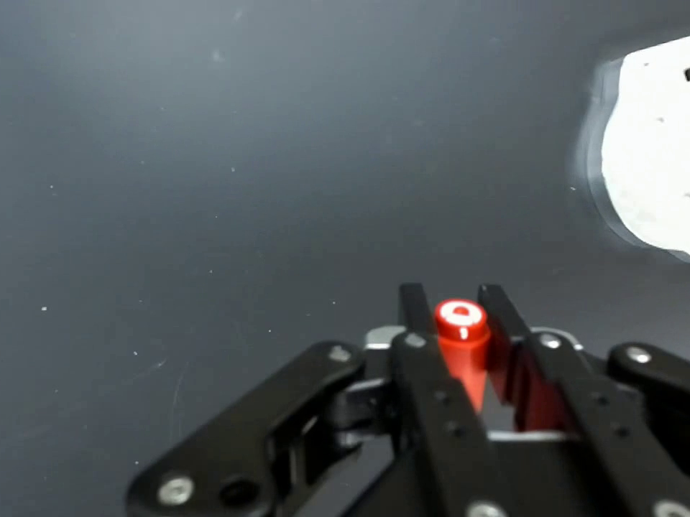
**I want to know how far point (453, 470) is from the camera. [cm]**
Around 7.7 cm

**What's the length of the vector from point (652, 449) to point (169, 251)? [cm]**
Around 31.1 cm

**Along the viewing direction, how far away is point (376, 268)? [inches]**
Around 15.1 in

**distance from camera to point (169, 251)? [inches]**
Around 13.6 in

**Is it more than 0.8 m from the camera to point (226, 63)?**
No

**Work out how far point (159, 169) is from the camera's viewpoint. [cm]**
Around 34.2 cm

